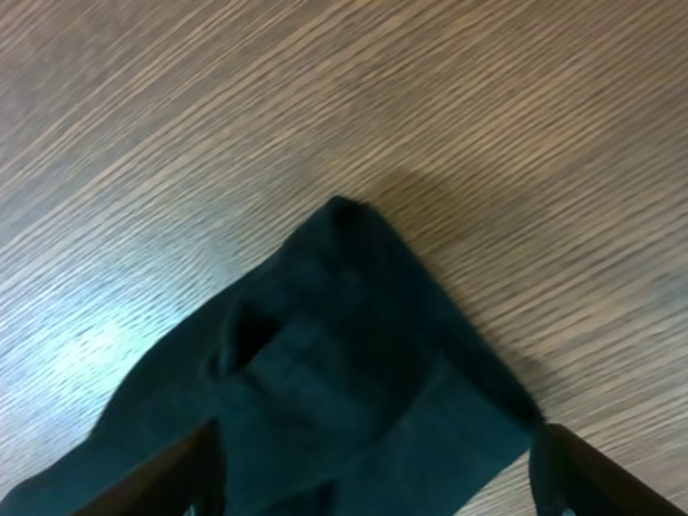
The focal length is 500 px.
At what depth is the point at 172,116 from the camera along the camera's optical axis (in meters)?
0.194

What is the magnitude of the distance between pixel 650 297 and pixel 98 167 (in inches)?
8.21

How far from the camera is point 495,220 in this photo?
6.63 inches

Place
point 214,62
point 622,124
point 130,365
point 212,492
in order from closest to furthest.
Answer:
point 212,492 → point 622,124 → point 214,62 → point 130,365

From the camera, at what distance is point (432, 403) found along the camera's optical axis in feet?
0.571

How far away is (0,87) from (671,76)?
247 mm

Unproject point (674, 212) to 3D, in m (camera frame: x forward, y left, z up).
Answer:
(0.154, -0.108, 0.015)

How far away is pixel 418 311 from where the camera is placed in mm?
173

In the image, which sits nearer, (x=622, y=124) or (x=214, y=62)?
(x=622, y=124)

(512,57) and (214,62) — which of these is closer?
(512,57)

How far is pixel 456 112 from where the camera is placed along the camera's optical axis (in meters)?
0.167

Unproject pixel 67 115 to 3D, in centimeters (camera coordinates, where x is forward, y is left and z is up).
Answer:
(20.5, 10.7, 5.6)

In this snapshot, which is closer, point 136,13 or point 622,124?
point 622,124

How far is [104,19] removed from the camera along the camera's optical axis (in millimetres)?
195

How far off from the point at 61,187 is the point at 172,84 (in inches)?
2.50

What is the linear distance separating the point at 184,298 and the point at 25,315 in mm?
75

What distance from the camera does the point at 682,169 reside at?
0.498 ft

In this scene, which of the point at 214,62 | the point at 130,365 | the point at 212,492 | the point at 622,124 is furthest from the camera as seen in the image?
the point at 130,365

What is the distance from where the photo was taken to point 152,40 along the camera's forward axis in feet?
0.629

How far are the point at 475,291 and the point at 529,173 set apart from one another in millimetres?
44

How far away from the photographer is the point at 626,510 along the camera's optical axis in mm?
58

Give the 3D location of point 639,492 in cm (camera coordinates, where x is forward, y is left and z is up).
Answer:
(6.2, -3.9, -3.1)

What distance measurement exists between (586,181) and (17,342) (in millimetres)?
236
